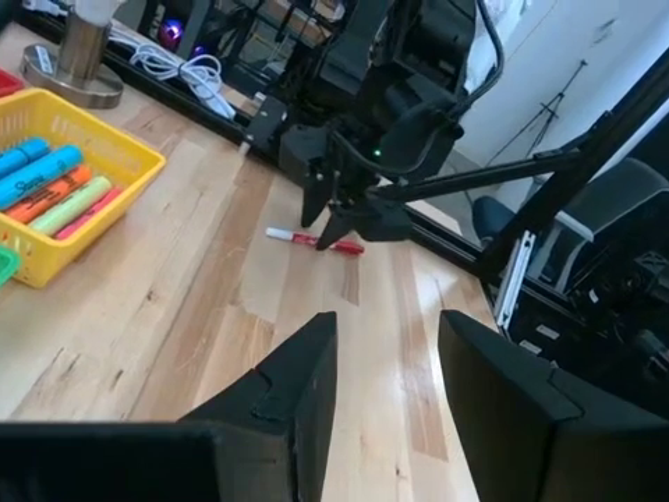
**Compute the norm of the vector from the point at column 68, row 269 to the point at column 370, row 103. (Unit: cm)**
Looks like 27 centimetres.

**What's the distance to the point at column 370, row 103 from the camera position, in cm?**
I'd estimate 38 centimetres.

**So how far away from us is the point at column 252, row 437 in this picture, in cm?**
4 centimetres.

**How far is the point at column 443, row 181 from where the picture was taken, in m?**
Depth: 0.64 metres.

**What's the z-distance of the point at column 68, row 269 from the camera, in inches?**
Somewhere near 13 inches.

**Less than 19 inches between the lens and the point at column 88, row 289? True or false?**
True

